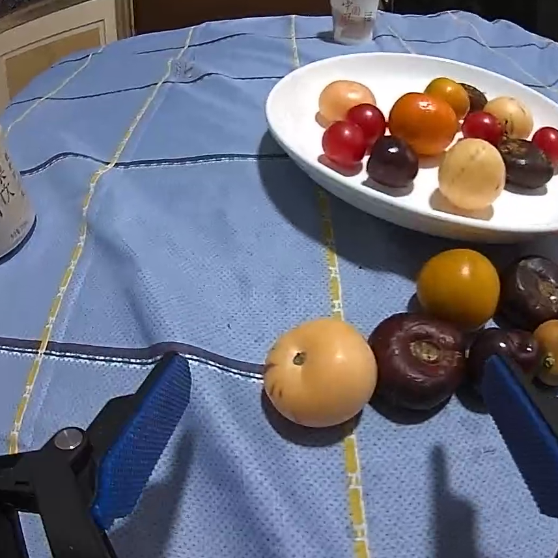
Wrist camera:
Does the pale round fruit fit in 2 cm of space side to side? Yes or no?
No.

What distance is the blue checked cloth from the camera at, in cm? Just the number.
22.3

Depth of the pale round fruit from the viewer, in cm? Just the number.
13.0

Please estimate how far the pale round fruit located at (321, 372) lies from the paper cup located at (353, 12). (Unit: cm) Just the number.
48.0

